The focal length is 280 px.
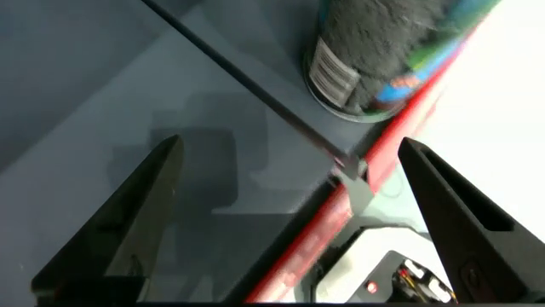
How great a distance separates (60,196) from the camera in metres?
0.152

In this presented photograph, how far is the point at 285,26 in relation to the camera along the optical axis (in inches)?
7.31

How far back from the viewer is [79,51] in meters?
0.176

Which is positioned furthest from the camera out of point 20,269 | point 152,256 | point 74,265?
point 20,269

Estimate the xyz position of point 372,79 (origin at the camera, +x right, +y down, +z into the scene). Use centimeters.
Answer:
(4.7, -3.7, 12.9)

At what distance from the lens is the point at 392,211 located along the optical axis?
107.9cm

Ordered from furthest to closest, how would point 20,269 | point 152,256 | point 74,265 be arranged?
point 20,269 → point 152,256 → point 74,265

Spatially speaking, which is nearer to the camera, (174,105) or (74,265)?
(74,265)

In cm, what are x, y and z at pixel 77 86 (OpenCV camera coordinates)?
(-11.7, -4.4, 17.0)

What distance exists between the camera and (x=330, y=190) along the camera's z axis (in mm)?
160

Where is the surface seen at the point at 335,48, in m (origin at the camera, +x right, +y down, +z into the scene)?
(0.029, -0.050, 0.126)

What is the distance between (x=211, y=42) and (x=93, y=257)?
0.148m

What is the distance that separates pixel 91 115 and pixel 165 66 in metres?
0.052

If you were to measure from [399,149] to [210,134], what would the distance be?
0.101 m

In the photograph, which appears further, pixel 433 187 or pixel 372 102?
pixel 372 102

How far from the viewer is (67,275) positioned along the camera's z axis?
0.067 metres

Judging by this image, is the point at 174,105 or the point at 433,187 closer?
the point at 433,187

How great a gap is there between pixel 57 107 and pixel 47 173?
4.0 centimetres

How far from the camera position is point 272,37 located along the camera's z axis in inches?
7.19

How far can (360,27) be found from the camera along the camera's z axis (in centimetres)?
10.6

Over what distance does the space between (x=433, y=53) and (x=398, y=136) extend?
7.0 centimetres

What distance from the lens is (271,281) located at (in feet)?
0.477
